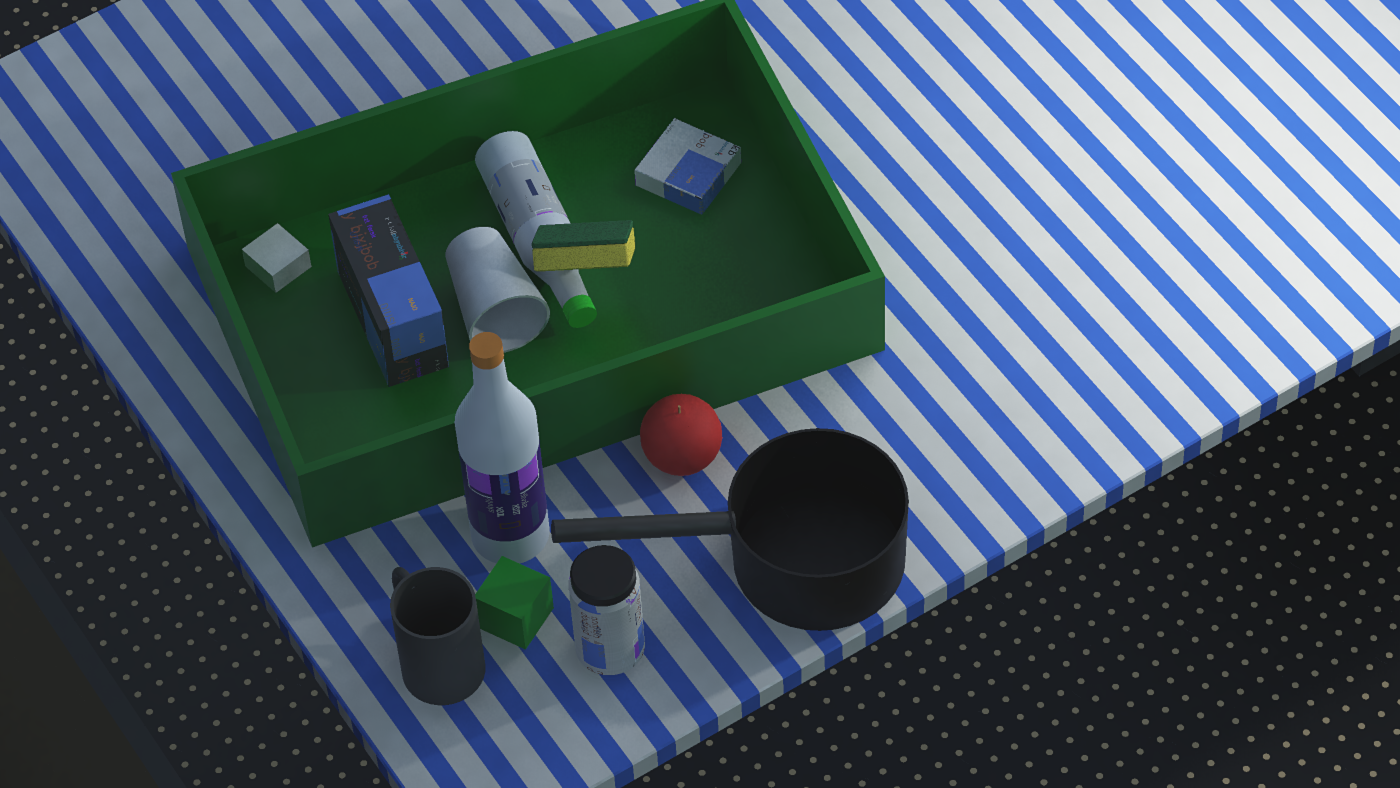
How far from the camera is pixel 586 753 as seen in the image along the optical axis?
378.2cm

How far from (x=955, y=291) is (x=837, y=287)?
0.619 ft

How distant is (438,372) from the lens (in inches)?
159.21

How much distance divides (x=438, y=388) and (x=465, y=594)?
318 mm

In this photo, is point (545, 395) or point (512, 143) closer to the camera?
point (545, 395)

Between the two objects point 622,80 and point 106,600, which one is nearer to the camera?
point 622,80

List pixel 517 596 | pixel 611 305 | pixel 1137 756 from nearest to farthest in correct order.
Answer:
pixel 517 596, pixel 611 305, pixel 1137 756

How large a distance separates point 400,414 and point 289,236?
0.238 metres

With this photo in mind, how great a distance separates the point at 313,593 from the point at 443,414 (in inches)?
9.32

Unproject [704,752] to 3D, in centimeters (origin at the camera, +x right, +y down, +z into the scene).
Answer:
(0.5, 41.9, 476.6)

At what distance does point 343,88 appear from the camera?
14.011 ft

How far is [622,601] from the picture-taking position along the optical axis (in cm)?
374.1

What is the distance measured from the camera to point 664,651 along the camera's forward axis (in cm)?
384.5

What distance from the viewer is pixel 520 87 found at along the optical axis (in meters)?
4.143

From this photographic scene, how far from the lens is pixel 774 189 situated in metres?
4.166

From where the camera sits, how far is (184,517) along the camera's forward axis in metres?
4.990

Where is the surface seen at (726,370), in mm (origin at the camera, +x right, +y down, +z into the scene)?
(26, -23, 3967)
